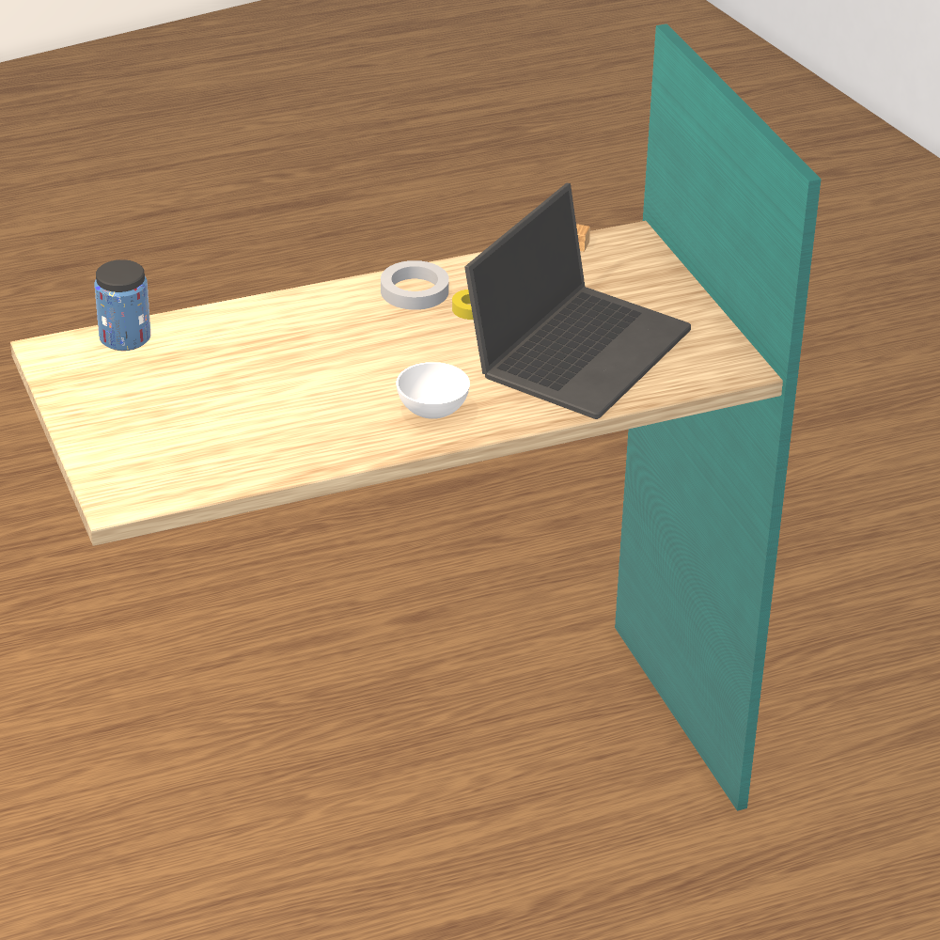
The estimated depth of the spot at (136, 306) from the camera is 3.82 metres.
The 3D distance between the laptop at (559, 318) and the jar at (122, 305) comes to 0.69 metres.
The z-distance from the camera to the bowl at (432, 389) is 3.78 metres.
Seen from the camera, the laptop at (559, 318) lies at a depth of 3.94 metres.
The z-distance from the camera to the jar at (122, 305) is 3.81 metres.
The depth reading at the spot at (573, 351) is 3.87 metres.
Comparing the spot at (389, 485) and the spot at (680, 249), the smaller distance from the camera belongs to the spot at (680, 249).
